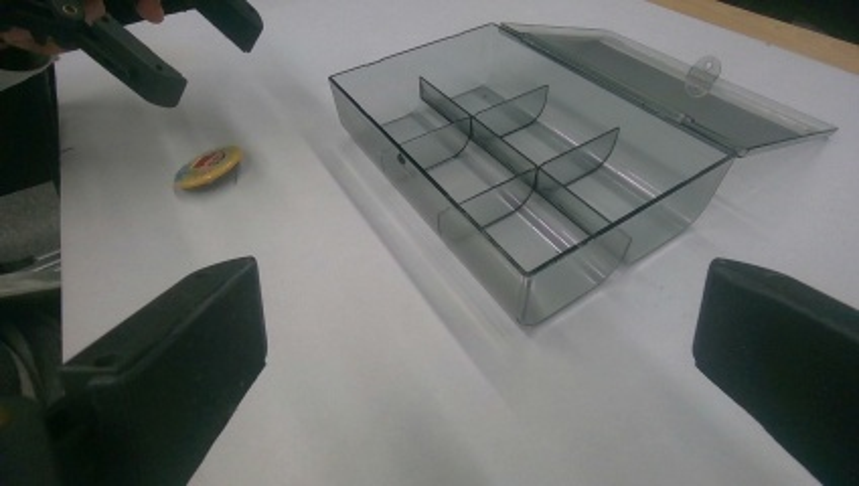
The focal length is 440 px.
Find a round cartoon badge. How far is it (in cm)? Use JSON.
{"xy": [219, 160], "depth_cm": 27.0}
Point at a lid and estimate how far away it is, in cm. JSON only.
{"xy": [740, 120], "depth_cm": 28.3}
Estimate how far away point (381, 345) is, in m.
0.192
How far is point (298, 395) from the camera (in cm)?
17.9
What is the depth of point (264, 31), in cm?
42.4
